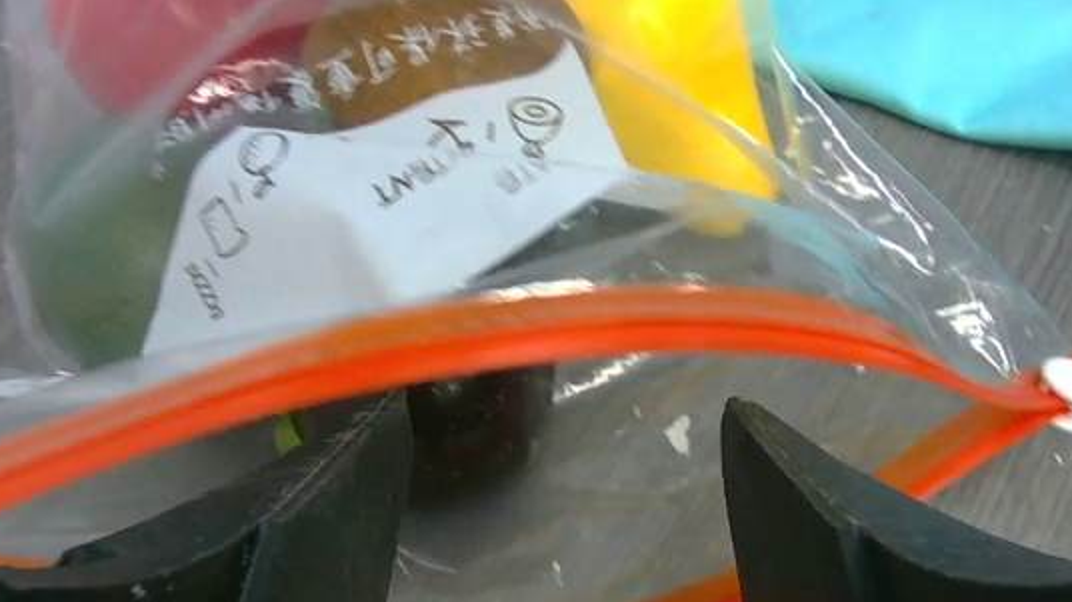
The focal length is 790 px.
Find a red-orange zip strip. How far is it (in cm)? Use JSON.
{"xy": [383, 353], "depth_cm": 9.7}
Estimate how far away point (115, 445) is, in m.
0.099
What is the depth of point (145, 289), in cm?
14.4
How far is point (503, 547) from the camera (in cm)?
19.6
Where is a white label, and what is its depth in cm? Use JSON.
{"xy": [303, 229], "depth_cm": 12.4}
